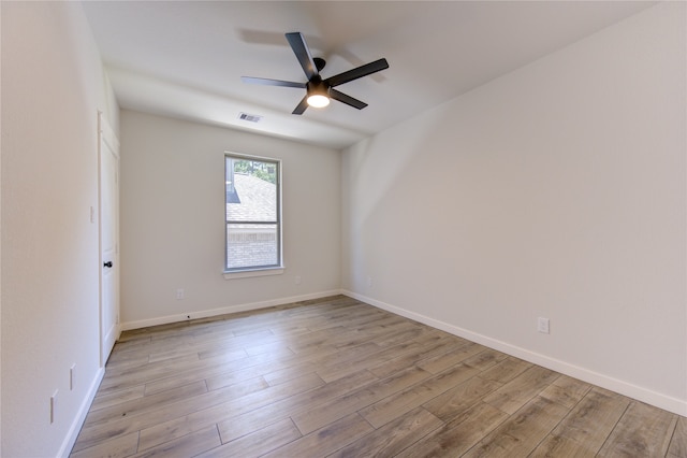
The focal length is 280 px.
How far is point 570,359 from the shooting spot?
7.28ft

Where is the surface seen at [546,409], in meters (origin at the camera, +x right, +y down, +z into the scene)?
(1.33, 1.18, 1.83)

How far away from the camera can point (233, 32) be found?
80.8 inches

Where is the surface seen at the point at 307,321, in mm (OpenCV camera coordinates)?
(-450, 1163, 3488)

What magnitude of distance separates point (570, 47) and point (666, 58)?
59cm

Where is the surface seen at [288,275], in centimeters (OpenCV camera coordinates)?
(-87, 74, 440)

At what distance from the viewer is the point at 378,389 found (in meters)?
2.05

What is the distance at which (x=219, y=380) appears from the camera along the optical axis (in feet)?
7.16

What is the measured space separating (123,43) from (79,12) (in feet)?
1.18

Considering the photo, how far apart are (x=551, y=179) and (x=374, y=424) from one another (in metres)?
2.32

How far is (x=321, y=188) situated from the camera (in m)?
4.75

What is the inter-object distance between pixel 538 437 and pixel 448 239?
1910mm

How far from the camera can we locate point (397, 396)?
197 centimetres

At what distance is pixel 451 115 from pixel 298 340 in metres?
2.97

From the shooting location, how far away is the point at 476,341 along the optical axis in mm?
2859

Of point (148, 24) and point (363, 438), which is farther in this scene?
point (148, 24)

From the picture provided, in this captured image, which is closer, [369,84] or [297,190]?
[369,84]

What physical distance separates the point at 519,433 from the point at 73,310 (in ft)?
8.80

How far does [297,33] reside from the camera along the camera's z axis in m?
1.70

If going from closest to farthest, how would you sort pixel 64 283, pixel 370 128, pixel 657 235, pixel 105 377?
pixel 64 283, pixel 657 235, pixel 105 377, pixel 370 128

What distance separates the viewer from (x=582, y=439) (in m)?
1.57

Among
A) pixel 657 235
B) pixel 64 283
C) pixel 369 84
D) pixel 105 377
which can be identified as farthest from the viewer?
pixel 369 84

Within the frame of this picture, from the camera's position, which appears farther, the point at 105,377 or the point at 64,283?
the point at 105,377
